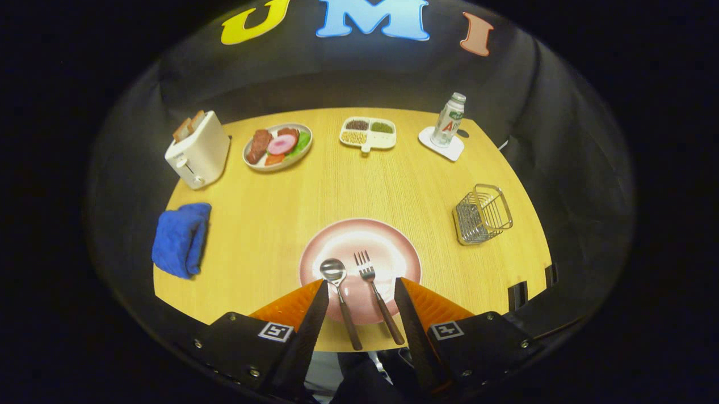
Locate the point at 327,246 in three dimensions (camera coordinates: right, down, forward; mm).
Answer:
(-54, 86, 304)

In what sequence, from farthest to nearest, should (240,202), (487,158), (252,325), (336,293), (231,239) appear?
1. (487,158)
2. (240,202)
3. (231,239)
4. (336,293)
5. (252,325)

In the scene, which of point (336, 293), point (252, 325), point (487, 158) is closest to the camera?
point (252, 325)

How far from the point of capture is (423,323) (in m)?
0.074

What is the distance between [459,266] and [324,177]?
35.7 centimetres

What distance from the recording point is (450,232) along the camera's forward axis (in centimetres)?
34.3

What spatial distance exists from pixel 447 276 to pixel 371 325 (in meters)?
0.166

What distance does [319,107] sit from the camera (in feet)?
1.978

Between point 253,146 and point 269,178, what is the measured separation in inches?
5.89

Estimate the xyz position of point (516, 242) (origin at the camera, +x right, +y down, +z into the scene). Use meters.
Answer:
(0.387, 0.110, 0.327)

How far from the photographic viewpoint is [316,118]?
0.582 meters

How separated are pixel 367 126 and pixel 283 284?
525mm

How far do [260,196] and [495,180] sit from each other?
2.086 feet

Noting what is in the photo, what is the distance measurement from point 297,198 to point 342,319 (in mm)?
277

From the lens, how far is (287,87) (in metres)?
0.480

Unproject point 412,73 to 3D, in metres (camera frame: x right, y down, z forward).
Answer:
(0.176, -0.502, 0.466)

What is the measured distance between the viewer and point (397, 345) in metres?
0.208

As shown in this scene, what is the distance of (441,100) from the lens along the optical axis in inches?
22.71

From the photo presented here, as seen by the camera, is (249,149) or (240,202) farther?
(249,149)

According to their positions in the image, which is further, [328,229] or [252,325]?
[328,229]

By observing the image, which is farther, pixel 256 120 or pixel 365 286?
pixel 256 120

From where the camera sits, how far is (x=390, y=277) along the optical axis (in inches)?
10.96

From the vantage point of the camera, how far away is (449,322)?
0.064 m
